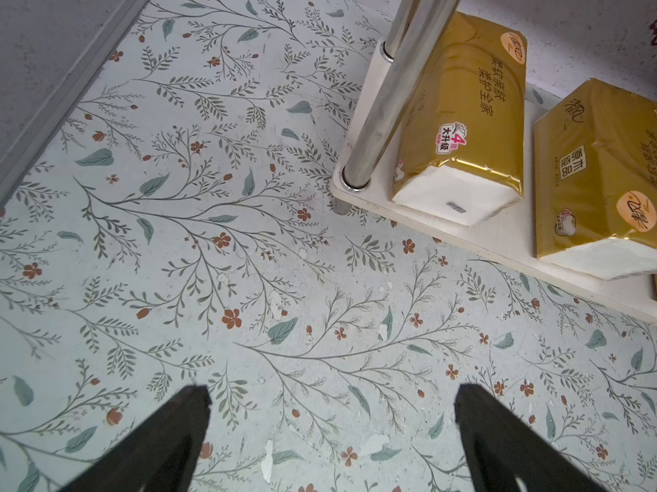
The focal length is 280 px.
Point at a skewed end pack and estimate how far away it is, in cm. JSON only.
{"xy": [611, 229], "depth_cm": 21.2}
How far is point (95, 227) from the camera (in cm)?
26.4
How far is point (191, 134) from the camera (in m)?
0.31
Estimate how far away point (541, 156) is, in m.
0.29
